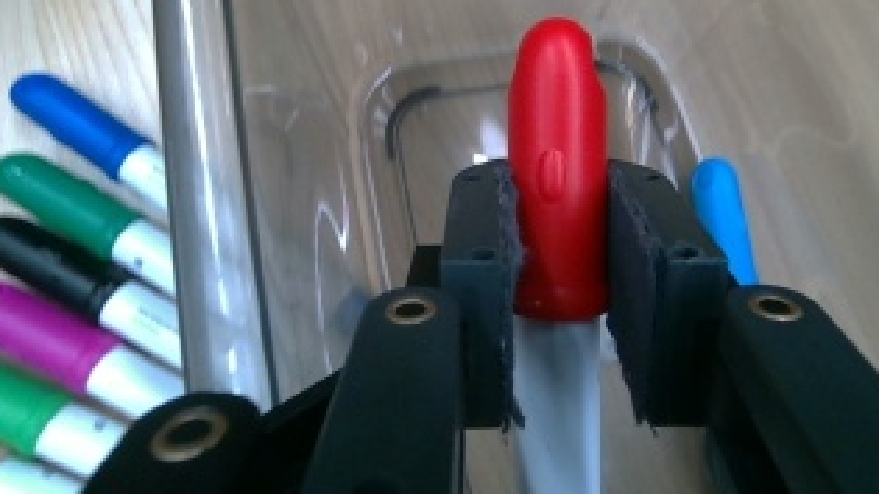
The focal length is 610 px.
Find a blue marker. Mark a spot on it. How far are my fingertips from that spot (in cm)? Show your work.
Where the fingertips would meet: at (551, 203), depth ≈ 11.2 cm
Blue marker: at (124, 154), depth ≈ 18.9 cm
Ahead = object depth - fingertip depth = 18.9 - 11.2 = 7.7 cm
Right of the fingertips ≈ -12.8 cm
Down from the fingertips ≈ -1.1 cm
Total distance = √(ahead² + right² + down²) = √(7.7² + (-12.8)² + (-1.1)²) = 15.0 cm
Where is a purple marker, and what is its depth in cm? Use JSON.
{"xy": [23, 325], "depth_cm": 17.0}
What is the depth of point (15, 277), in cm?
17.8
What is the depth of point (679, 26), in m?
0.249
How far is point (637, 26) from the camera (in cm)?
24.5
